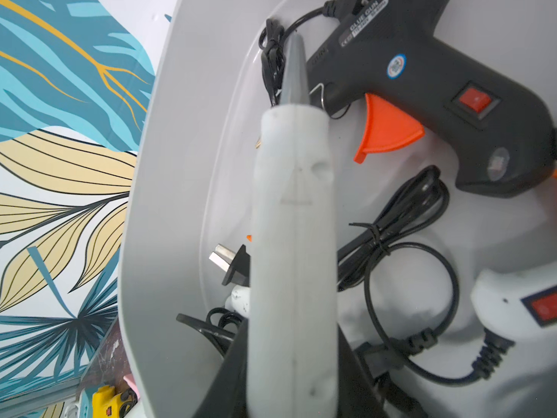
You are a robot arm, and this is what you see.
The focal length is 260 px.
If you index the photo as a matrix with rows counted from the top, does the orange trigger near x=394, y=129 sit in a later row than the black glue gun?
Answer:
Yes
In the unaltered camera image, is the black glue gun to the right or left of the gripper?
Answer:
Right
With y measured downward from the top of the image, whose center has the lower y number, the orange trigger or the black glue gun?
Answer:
The black glue gun
